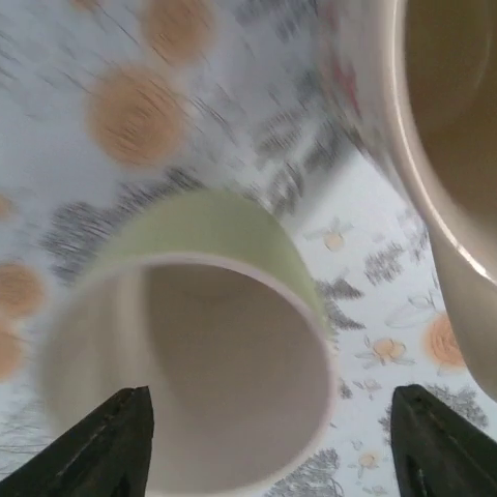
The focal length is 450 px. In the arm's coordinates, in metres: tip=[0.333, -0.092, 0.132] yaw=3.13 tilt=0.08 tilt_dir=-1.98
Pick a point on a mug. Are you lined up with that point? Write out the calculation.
Mug: pixel (187, 318)
Going straight down, the gripper lands at: (261, 227)
Gap right in the picture ≈ -0.032 m
Gap up in the picture ≈ -0.027 m
Picture right, in the arm's axes = (cos(yaw), sin(yaw)) = (cos(3.13), sin(3.13)) = (-1.000, 0.012)
Picture up, in the arm's axes = (-sin(yaw), cos(yaw)) = (-0.012, -1.000)
Move = gap right × picture right + gap up × picture up = -0.032 × (-1.000, 0.012) + (-0.027) × (-0.012, -1.000) = (0.032, 0.027) m
Goal = tip + move = (0.333, -0.092) + (0.032, 0.027) = (0.365, -0.065) m
Length of the move = √(0.032² + 0.027²) = 0.042 m
Lined up (within 0.02 m)? 0.042 ≥ 0.02, so no
